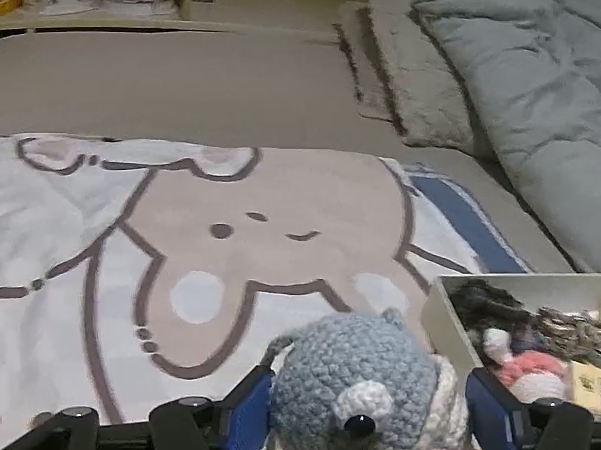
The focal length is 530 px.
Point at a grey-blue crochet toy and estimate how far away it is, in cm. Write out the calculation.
Location: (352, 376)
Edge pixels: (270, 399), (466, 409)
Size in the image = √((466 − 270)² + (409 − 399)²) = 196 px
True size ≈ 5.0 cm
Depth = focal length × true size ÷ size in the image = 530 × 5.0 ÷ 196 = 13.5 cm
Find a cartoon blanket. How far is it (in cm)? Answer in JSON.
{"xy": [18, 269], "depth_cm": 38.3}
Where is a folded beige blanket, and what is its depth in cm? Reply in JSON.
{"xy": [409, 71], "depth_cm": 88.3}
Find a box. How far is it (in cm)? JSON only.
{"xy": [443, 305], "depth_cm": 43.8}
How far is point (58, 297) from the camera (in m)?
0.377
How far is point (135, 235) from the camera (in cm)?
46.4
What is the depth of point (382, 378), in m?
0.126
